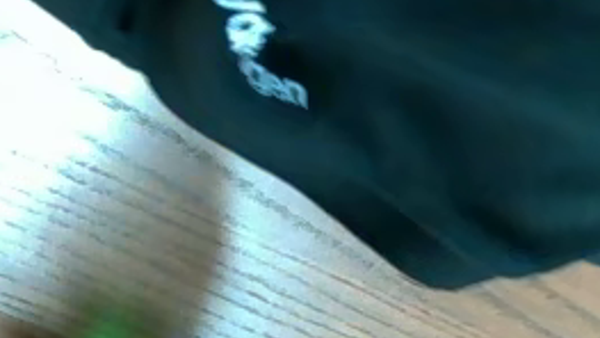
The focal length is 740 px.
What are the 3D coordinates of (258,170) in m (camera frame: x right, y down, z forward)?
(-0.013, 0.000, 0.225)

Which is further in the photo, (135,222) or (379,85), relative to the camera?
(135,222)

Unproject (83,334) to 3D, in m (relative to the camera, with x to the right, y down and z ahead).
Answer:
(-0.072, 0.054, 0.252)

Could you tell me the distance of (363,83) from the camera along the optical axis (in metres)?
0.203

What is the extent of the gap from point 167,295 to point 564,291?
13.3 cm

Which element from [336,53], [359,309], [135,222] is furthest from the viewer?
[359,309]

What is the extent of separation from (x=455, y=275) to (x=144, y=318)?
0.102 m

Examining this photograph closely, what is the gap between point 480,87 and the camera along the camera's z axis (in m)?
0.204

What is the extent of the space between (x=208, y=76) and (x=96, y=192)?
0.056 metres

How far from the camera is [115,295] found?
245 millimetres

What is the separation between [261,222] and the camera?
9.26 inches

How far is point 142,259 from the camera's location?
23.9 centimetres

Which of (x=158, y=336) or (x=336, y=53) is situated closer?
(x=336, y=53)

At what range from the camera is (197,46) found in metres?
0.194

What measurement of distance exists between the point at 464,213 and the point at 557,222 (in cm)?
2.8

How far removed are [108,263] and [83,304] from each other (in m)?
0.019

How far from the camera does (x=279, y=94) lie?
0.203 metres

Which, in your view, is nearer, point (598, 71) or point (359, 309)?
point (598, 71)

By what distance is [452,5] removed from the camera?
193 mm

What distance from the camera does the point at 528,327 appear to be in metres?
0.264

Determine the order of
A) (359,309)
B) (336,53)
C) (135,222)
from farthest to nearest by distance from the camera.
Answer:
(359,309), (135,222), (336,53)

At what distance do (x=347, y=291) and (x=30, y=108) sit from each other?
0.380ft

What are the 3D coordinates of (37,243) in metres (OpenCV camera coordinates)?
(-0.082, 0.022, 0.233)
